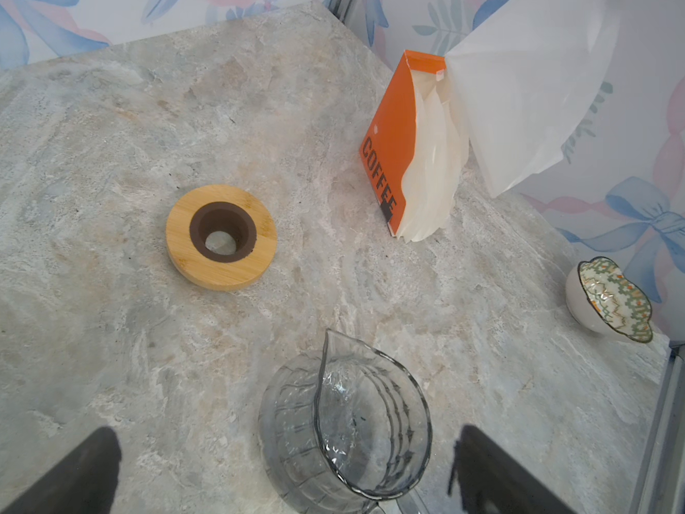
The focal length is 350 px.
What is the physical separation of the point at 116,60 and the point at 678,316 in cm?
80.9

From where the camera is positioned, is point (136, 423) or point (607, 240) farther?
point (607, 240)

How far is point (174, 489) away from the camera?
0.232 m

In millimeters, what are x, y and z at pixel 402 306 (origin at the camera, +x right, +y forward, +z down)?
(59, 381, 48)

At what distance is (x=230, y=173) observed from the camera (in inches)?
14.43

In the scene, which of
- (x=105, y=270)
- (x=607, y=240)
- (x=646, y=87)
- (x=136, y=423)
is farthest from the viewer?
(x=607, y=240)

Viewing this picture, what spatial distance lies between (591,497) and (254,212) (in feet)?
1.324

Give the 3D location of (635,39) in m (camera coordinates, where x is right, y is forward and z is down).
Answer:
(0.333, 0.456, -0.238)

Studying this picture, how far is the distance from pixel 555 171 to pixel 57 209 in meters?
0.644

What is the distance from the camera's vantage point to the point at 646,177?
0.511 meters

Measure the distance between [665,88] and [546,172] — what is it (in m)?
0.148

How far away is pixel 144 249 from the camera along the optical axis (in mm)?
292

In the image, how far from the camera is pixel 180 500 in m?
0.232

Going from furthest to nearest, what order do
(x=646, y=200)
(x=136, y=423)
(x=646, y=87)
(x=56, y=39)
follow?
(x=646, y=200), (x=646, y=87), (x=56, y=39), (x=136, y=423)

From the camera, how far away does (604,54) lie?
8.76 inches

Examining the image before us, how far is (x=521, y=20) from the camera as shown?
248mm

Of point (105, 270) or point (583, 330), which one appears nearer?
point (105, 270)

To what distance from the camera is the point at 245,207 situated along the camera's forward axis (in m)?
0.325

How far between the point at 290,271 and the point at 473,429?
0.860 feet

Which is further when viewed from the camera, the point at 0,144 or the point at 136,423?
the point at 0,144

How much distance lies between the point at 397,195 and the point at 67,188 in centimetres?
33.0

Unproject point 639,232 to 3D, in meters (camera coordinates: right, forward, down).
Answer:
(0.399, 0.547, -0.034)

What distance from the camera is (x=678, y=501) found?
1.352ft
